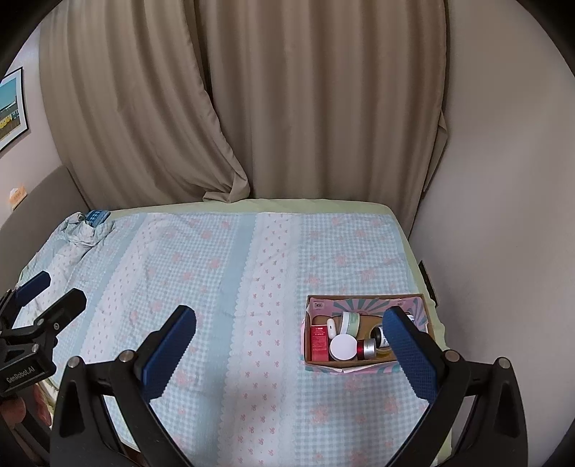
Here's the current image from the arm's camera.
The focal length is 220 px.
Depth of the bed at (251,272) from the viewer? Around 717 mm.
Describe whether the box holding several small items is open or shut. The box is open at the top.
Estimate the camera's range to pixel (363,341). It's about 470 mm away.
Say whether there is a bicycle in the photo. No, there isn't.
Distance of the bed at (251,272) relative to pixel (408,203)? It comes to 813 mm.
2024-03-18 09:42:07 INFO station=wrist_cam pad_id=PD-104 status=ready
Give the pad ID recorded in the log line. PD-104
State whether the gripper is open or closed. The gripper is open.
Give me the range from the camera to pixel (271,192). Looks like 1037 mm.
